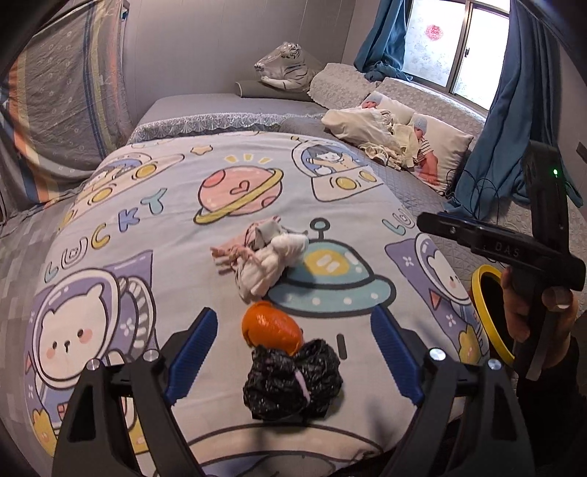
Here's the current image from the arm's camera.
Estimate the distance between the camera and the orange wrapper near (272, 328). Answer in mm. Reply in plain English.
In camera coordinates, the orange wrapper near (272, 328) has a depth of 188 millimetres.
3000 millimetres: is point (291, 66) farther than that from the camera?
no
In terms of distance to the camera, which is greater: point (212, 89) or the crumpled black plastic bag near (294, 382)? Reply in plain English.
Of point (212, 89) and the crumpled black plastic bag near (294, 382), the one farther from the camera is point (212, 89).
What's the distance from my viewpoint to point (302, 292) in mm? Reply in plain English.
Point (302, 292) appears at a camera distance of 258 millimetres.
Compute the norm of the vector from the orange wrapper near (272, 328) to the crumpled black plastic bag near (294, 382). Answer in mm. Reply in plain English.
The real-world distance between the orange wrapper near (272, 328) and the crumpled black plastic bag near (294, 382) is approximately 59 millimetres.
distance camera point (339, 84)
Answer in mm. Reply in plain English.
Point (339, 84) sits 1548 millimetres from the camera.
Please compare the cartoon space-print bedspread near (176, 206) and point (334, 97) and say which is nearer to the camera. Reply in plain English.
When the cartoon space-print bedspread near (176, 206) and point (334, 97) are compared by distance to the camera, the closer is the cartoon space-print bedspread near (176, 206).
Please report the distance between the lens and point (411, 264). Answer in mm. Reply in plain English.
The depth of point (411, 264) is 314 millimetres.
